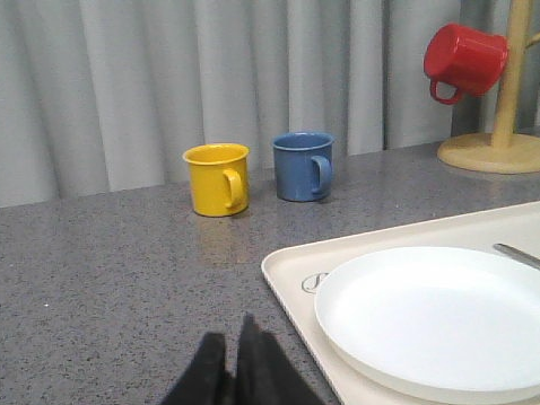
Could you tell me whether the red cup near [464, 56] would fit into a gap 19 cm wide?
yes
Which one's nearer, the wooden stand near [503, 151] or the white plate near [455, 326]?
the white plate
